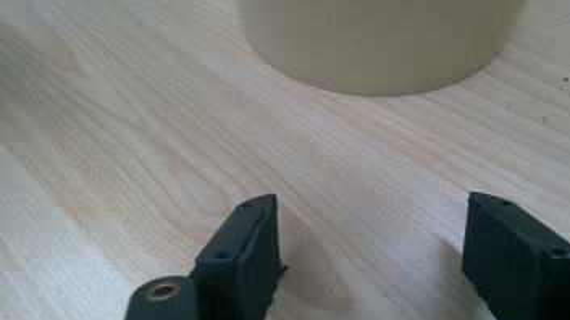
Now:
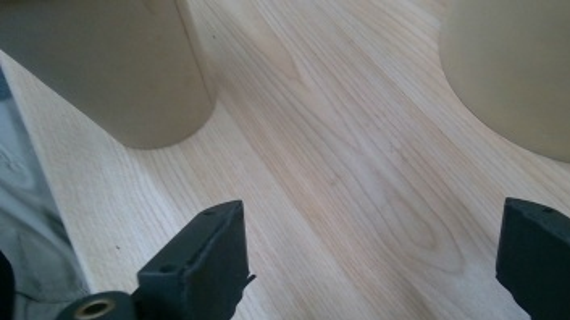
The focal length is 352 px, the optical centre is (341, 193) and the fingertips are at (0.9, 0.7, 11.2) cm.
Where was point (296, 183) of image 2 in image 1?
[61, 177]
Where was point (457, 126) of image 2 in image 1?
[258, 84]
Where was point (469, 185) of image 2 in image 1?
[269, 138]
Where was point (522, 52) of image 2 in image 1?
out of view
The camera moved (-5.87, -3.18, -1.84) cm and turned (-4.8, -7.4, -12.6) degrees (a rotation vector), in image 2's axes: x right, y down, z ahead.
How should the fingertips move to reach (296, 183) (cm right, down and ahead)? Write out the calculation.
Same point in image 1: (61, 177)
Lens distortion: small
Without the rotation = (61, 177) rotated by (4.8, 7.4, 12.6) degrees = (137, 98)
Disparity in x = 137 - 296 = -159 px
Pixels from centre = 137 - 341 = -204 px
Depth = (focal length * move right - pixels from centre * move ahead) / disparity = (352 * (-5.87) - (-204) * (-1.84)) / (-159) = (-2066.24 - 375.36) / (-159) = -2441.6 / (-159) = 15.4 cm
Right of the camera = (x - centre x) * depth / focal length = (296 - 341) * 15.4 / 352 = -2.0 cm
Down from the camera = (y - centre y) * depth / focal length = (183 - 193) * 15.4 / 352 = -0.4 cm
Offset = (right, down, depth) - fingertips = (-2.0, -0.4, 15.4) - (0.9, 0.7, 11.2) = (-2.9, -1.1, 4.2) cm
Between the fingers? no
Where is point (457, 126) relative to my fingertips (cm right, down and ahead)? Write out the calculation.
Same point in image 1: (258, 84)
Lens distortion: small
Without the rotation = (258, 84) rotated by (4.8, 7.4, 12.6) degrees = (332, 42)
Disparity in x = 332 - 457 = -125 px
Pixels from centre = 332 - 341 = -9 px
Depth = (focal length * move right - pixels from centre * move ahead) / disparity = (352 * (-5.87) - (-9) * (-1.84)) / (-125) = (-2066.24 - 16.56) / (-125) = -2082.8 / (-125) = 16.7 cm
Right of the camera = (x - centre x) * depth / focal length = (457 - 341) * 16.7 / 352 = 5.5 cm
Down from the camera = (y - centre y) * depth / focal length = (126 - 193) * 16.7 / 352 = -3.2 cm
Offset = (right, down, depth) - fingertips = (5.5, -3.2, 16.7) - (0.9, 0.7, 11.2) = (4.6, -3.9, 5.5) cm
Between the fingers? no
